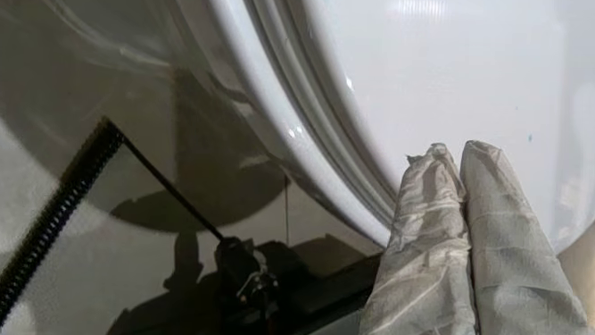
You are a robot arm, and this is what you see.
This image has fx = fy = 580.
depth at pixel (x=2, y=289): 61.1 cm
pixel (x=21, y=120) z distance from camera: 61.2 cm
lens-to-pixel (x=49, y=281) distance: 63.4 cm
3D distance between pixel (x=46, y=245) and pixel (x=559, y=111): 51.3 cm
